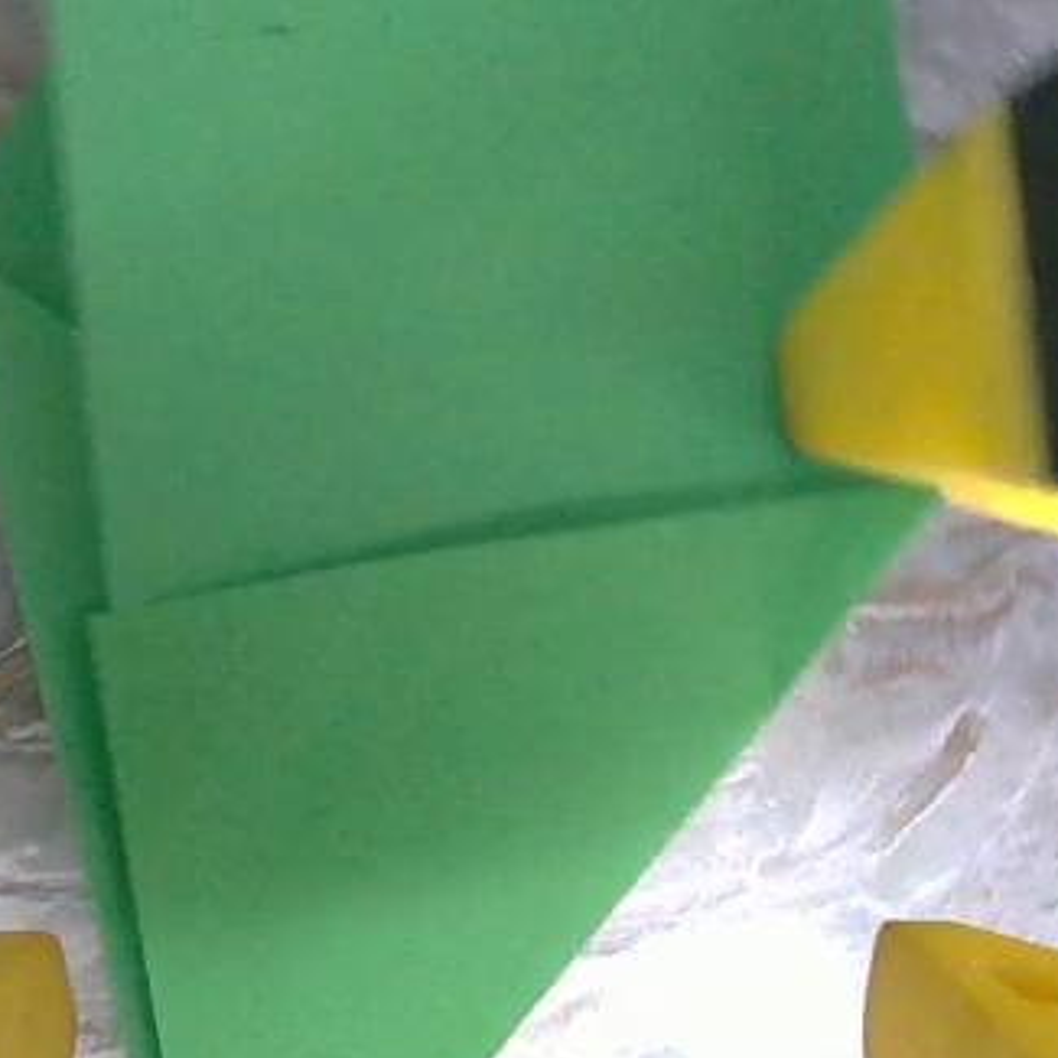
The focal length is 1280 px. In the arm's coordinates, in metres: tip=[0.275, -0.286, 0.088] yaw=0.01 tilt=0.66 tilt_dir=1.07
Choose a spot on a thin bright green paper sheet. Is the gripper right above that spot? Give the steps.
Thin bright green paper sheet: pixel (454, 128)
Spot straight below the gripper: (302, 891)
Offset right in the image ≈ 0.013 m
Offset up in the image ≈ 0.083 m
Image right, in the arm's axes = (cos(yaw), sin(yaw)) = (cos(0.01), sin(0.01)) = (1.000, 0.010)
Image up, in the arm's axes = (-sin(yaw), cos(yaw)) = (-0.010, 1.000)
Move = offset right * image right + offset up * image up = 0.013 * (1.000, 0.010) + 0.083 * (-0.010, 1.000) = (0.012, 0.083) m
Goal = tip + move = (0.275, -0.286) + (0.012, 0.083) = (0.287, -0.203) m
Distance to move = sqrt(0.012^2 + 0.083^2) = 0.084 m
Lined up (within 0.02 m)? 0.084 >= 0.02, so no
